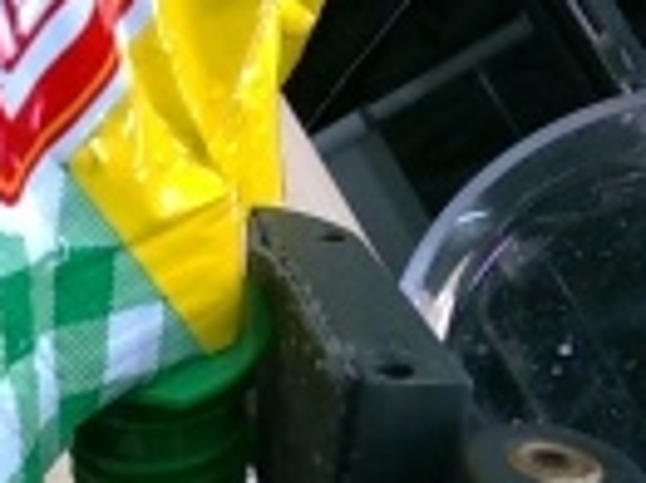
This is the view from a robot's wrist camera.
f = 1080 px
The distance from the camera to the spot at pixel x=382, y=219 is 1821 mm.
The spot at pixel x=456, y=71 appears at a camera distance of 1799 mm.
By my estimate, the spot at pixel x=544, y=377 is 161 mm from the camera.
Measured from the camera, the spot at pixel x=638, y=322 is 160 mm away.
How much farther the spot at pixel x=357, y=41 is than the spot at pixel x=27, y=7 from the camera: 2004 mm.
